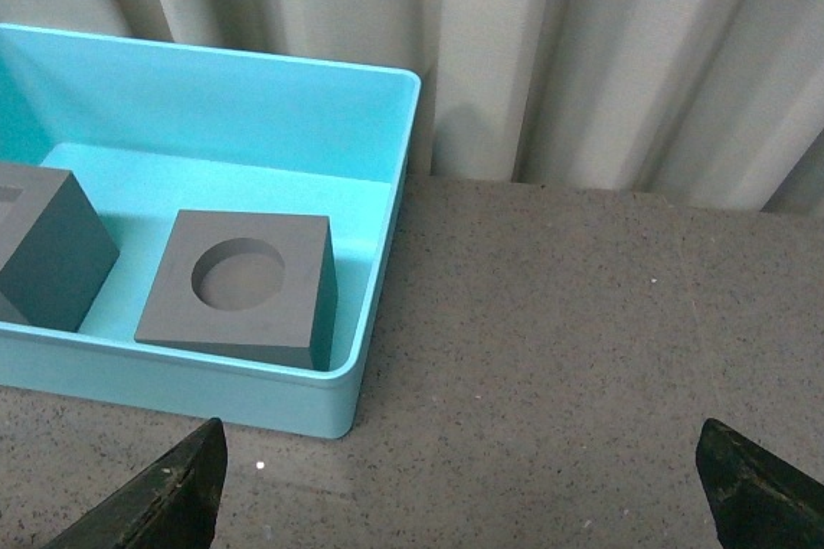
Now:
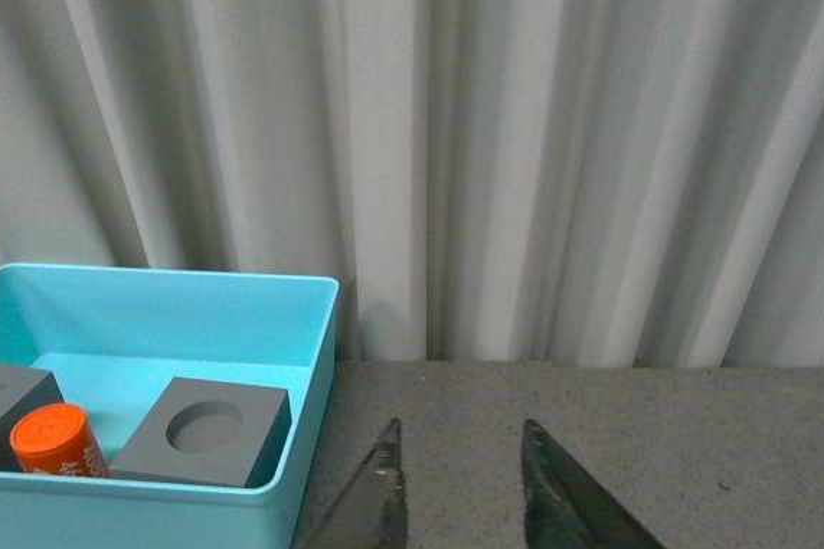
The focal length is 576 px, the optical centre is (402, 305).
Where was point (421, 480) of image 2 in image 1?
[504, 336]
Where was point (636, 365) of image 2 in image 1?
[767, 208]
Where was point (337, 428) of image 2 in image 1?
[407, 263]
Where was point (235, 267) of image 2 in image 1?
[284, 47]
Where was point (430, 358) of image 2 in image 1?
[516, 179]
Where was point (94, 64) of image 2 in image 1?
out of view
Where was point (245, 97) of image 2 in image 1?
out of view
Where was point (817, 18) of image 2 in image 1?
out of view
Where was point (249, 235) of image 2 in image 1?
[303, 2]
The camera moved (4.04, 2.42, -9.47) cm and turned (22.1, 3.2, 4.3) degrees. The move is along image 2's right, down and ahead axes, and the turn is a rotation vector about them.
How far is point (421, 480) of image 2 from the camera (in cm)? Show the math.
Match in image 1: (504, 336)
Lens distortion: small
Corrected for the turn = (504, 336) rotated by (-22.1, -3.2, -4.3) degrees = (490, 567)
Shift in y = 567 - 480 = 87 px
Pixels from centre = 567 - 305 = 262 px
Depth = (focal length * move down - pixels from centre * move ahead) / shift = (576 * 2.42 - 262 * (-9.47)) / 87 = (1393.92 - (-2481.14)) / 87 = 3875.06 / 87 = 44.5 cm
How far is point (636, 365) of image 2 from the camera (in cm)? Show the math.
Match in image 1: (767, 208)
Lens distortion: small
Corrected for the turn = (767, 208) rotated by (-22.1, -3.2, -4.3) degrees = (724, 407)
Shift in x = 724 - 636 = 88 px
Pixels from centre = 724 - 402 = 322 px
Depth = (focal length * move right - pixels from centre * move ahead) / shift = (576 * 4.04 - 322 * (-9.47)) / 88 = (2327.04 - (-3049.34)) / 88 = 5376.38 / 88 = 61.1 cm
